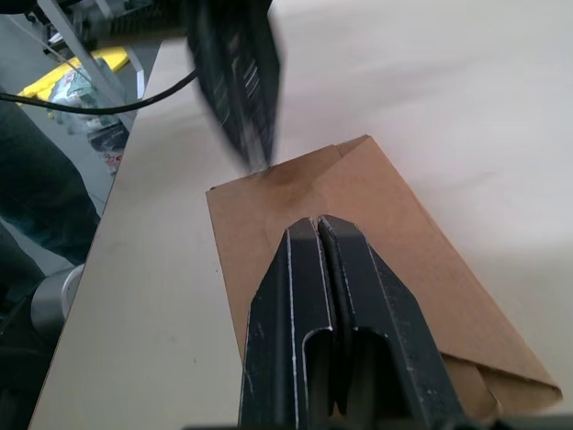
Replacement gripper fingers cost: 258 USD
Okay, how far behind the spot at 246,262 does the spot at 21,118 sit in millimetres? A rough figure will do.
563 mm

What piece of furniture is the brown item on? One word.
Table

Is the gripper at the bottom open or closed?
The gripper at the bottom is closed.

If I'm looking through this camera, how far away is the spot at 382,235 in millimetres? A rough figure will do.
107 mm

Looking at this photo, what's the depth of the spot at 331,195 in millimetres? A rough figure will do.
121 mm

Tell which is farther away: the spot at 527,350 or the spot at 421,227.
the spot at 421,227

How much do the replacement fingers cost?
The replacement gripper fingers cost 258 USD.

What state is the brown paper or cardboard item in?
Folded, lying flat

